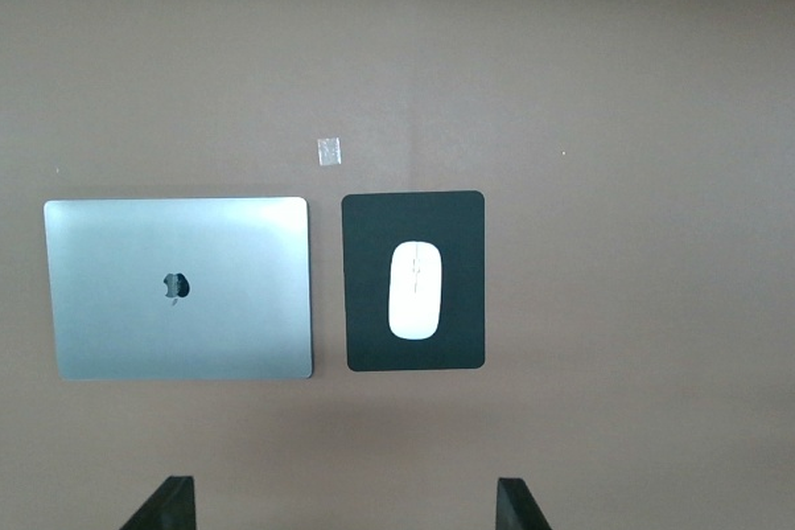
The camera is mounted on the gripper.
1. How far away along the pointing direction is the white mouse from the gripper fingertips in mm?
436 millimetres
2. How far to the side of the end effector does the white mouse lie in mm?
right by 54 millimetres
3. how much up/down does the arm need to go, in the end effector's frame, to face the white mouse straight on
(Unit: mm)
up by 62 millimetres
